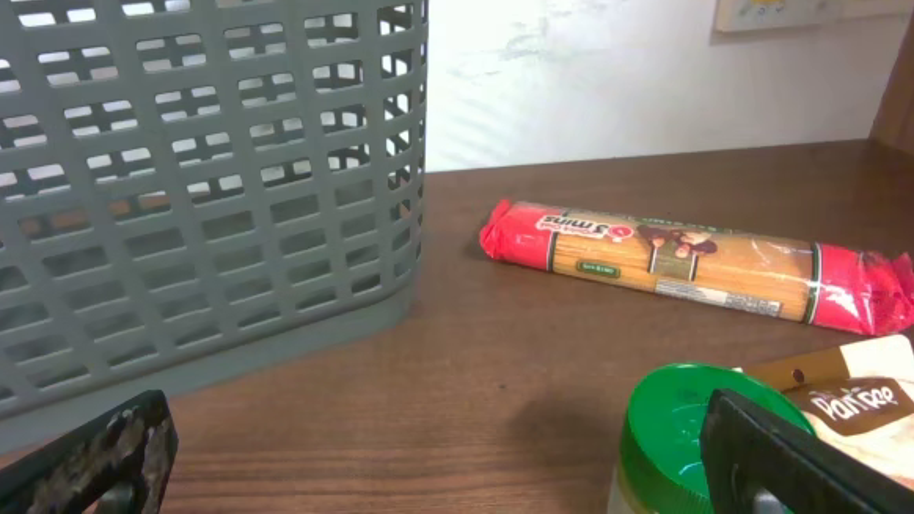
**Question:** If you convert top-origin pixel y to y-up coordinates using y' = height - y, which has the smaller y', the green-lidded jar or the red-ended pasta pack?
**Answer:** the green-lidded jar

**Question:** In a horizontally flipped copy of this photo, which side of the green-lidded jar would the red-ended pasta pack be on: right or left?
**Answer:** left

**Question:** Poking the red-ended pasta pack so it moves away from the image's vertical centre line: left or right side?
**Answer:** left

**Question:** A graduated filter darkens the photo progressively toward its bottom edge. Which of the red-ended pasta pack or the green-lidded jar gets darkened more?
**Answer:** the green-lidded jar

